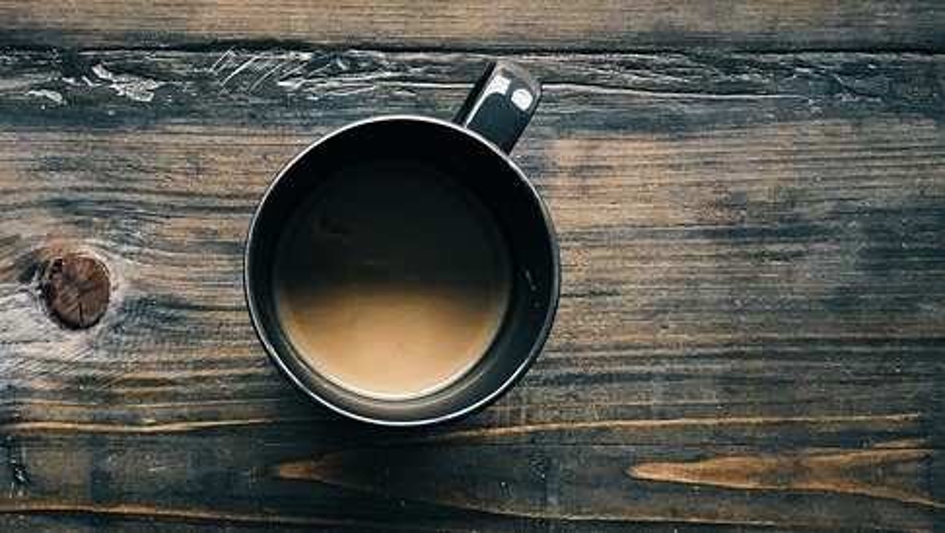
What's the camera depth reading for the coffee at pixel 391,279? (Unit: centimetres) Reply in plain English.
Answer: From the lens, the coffee at pixel 391,279 is about 67.4 cm away.
What is the distance between point 848,102 and point 629,419, measured point to point? (Unit: centimetres) Reply in plain English.
Answer: The vector from point 848,102 to point 629,419 has a length of 11.7 cm.
Distance of the knot in wood at pixel 78,290 from the lens? (Unit: centimetres) Reply in plain English.
Answer: The depth at the knot in wood at pixel 78,290 is 68.5 cm.
the depth at point 629,419? (Unit: centimetres) Reply in plain English.
Answer: In this image, the depth of point 629,419 is roughly 69.0 cm.
So how far away from us is the mug rim at pixel 380,419 in this picture? (Unit: centimetres) Reply in plain English.
Answer: Looking through the camera, the mug rim at pixel 380,419 is about 64.8 cm away.
Need depth of the coffee mug at pixel 409,263 from the camera. (Unit: centimetres) Reply in plain English.
Answer: The camera sees the coffee mug at pixel 409,263 at a depth of 67.5 cm.
What depth would a depth sensor at the camera report for point 121,201? (Unit: centimetres) Reply in plain English.
Answer: The camera is separated from point 121,201 by 68.6 cm.
Tell me the distance from the viewpoint to point 848,102. (Unit: centimetres) Reply in plain English.
Answer: Along the camera's viewing axis, point 848,102 is 70.2 cm out.
